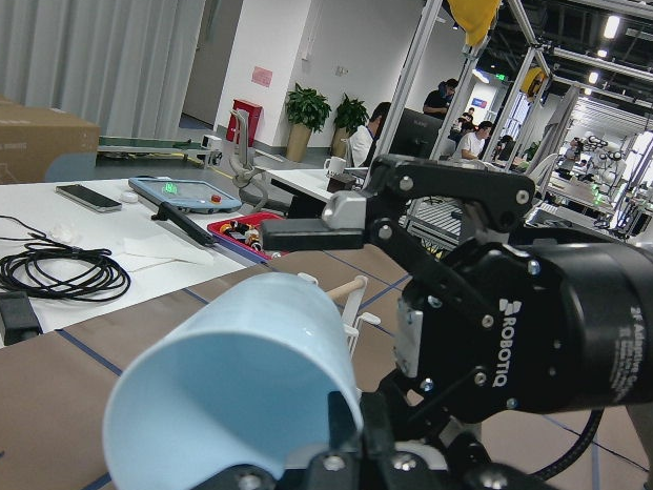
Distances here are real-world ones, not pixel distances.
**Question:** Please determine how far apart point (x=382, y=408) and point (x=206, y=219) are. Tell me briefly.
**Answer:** Somewhere around 52.1 in.

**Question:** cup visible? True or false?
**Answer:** True.

